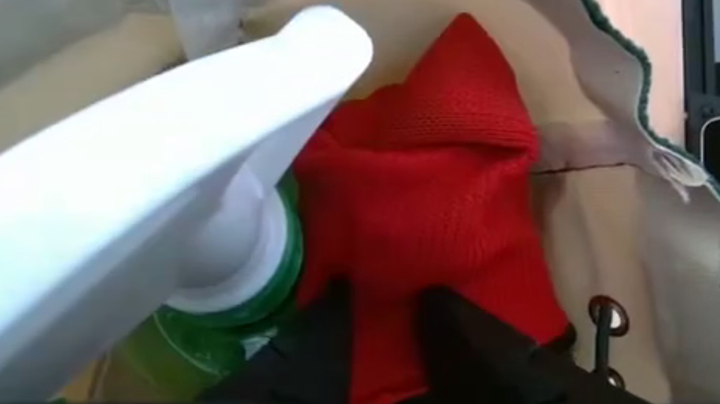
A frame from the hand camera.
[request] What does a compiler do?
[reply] It translates source code into another form, usually machine code, that a computer can run.
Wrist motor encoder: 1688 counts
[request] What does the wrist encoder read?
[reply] 1688 counts
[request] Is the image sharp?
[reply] No, it's somewhat blurry
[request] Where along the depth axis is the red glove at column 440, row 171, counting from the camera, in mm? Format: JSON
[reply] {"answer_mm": 97}
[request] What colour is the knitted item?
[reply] Bright red
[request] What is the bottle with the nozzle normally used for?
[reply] It is used to dispense liquid.
